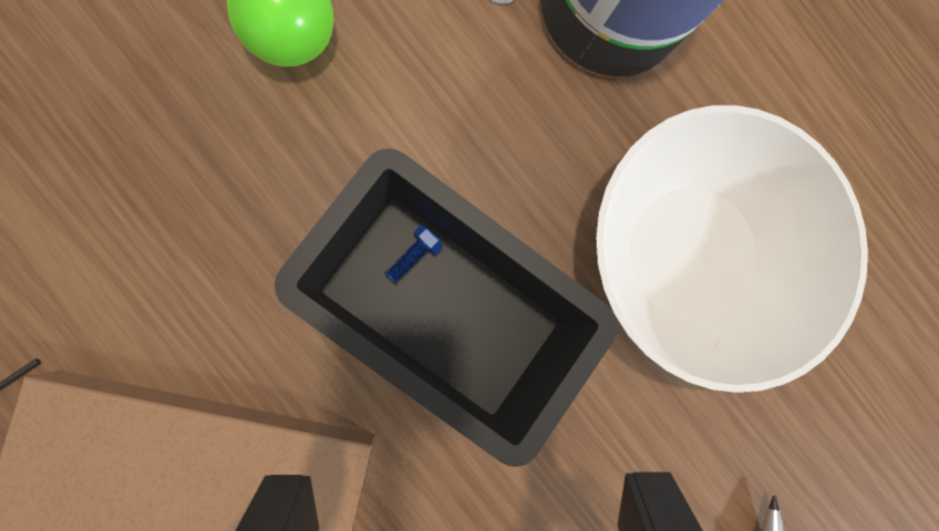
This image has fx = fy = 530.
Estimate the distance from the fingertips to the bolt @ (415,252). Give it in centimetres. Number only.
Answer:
12.4
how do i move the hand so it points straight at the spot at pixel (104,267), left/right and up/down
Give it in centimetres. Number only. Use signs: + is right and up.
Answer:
[-15.8, 1.0]
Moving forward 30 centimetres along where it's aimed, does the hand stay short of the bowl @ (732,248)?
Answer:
No
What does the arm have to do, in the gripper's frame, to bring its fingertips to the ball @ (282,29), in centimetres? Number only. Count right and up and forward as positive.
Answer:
[-7.3, 10.5, 13.7]
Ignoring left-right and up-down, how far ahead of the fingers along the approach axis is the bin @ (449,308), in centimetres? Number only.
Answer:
11.9
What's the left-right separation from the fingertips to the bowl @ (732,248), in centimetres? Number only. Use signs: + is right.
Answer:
13.1
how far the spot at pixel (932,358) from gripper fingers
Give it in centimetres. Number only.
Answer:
27.8
